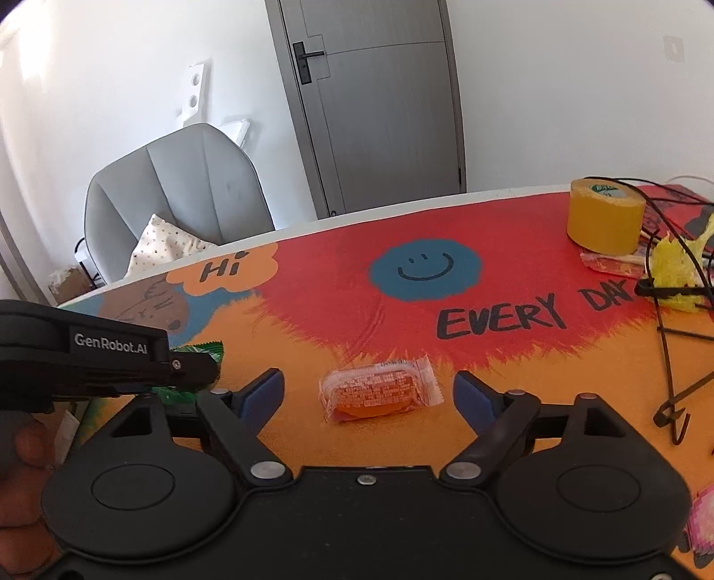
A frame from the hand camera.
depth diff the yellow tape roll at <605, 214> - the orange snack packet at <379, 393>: 61 mm
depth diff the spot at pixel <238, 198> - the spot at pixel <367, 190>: -1035 mm
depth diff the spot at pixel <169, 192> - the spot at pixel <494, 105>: -425 mm
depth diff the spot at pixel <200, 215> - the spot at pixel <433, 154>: -927 mm
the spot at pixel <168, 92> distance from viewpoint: 1290 mm
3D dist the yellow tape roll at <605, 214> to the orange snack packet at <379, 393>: 241 mm
